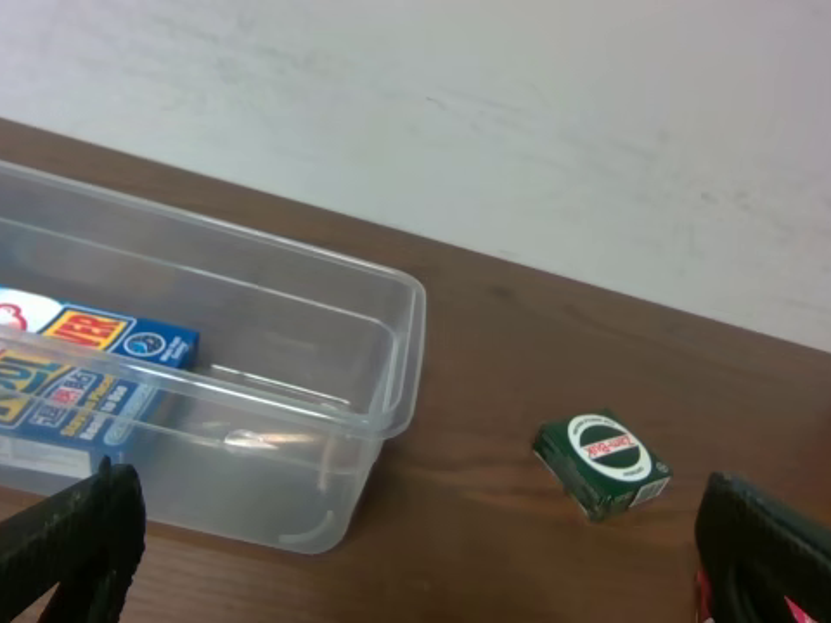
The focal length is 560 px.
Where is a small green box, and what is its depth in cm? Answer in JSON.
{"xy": [610, 473], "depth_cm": 33.8}
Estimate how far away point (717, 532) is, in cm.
8.9
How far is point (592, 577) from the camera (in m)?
0.301
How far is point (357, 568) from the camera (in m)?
0.268
